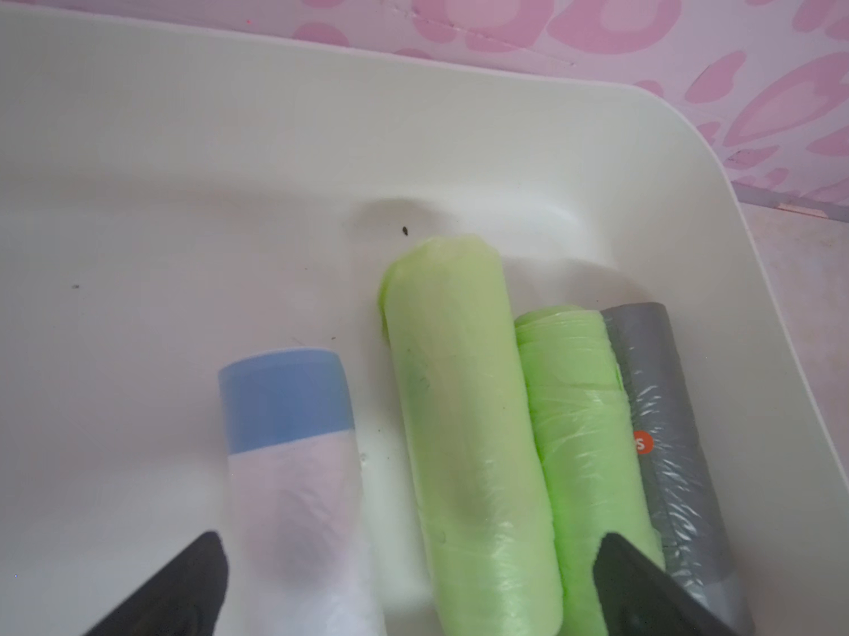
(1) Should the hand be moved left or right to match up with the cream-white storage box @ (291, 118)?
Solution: It's left for the cream-white storage box @ (291, 118).
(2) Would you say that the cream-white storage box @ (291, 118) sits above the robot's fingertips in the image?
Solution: Yes.
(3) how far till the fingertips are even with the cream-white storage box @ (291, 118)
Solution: Around 100 millimetres to go.
